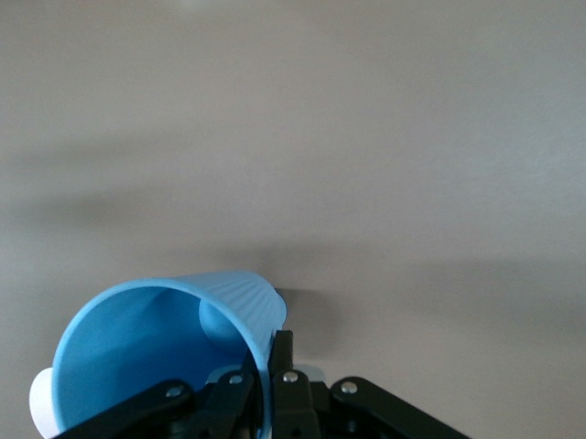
### What's the camera-distance offset of the spot at (464, 304) beyond the held cup near (165, 347)? Roughly is fine.
17 cm

### What's the as-the-crow-flies distance from the spot at (210, 240) to the held cup near (165, 347)? Roughly is fine.
26 cm

### Distance of the spot at (85, 54) from the lens? Roughly is fine.
51 cm

### What's the depth to the spot at (442, 65)? Roughly is fine.
37 cm

### Distance of the spot at (85, 54) relative to the spot at (131, 299)? Roughly is fine.
49 cm

### Compare the spot at (131, 299) with the spot at (507, 162): which one is closer to the camera?
the spot at (131, 299)

### how far is it the spot at (153, 293) to the spot at (442, 65)
Roughly is fine.
36 cm

### Which is the far one, the spot at (153, 293) or the spot at (210, 240)?
the spot at (210, 240)

